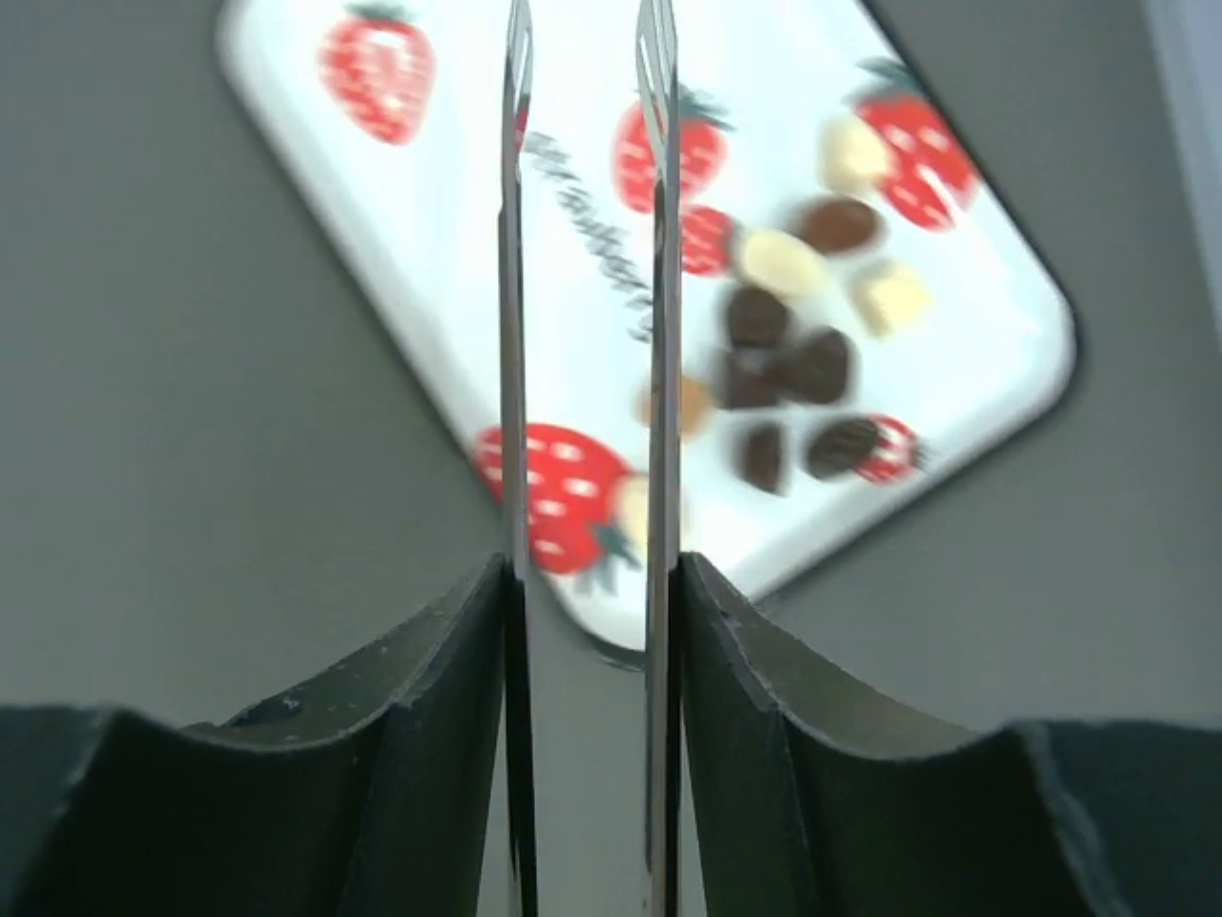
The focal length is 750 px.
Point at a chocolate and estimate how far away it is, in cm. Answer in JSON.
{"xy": [842, 447], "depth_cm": 32.3}
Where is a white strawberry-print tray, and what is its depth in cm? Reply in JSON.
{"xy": [944, 323], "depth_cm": 33.5}
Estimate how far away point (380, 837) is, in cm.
6.1
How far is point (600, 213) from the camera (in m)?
0.335
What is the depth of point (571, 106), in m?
0.338
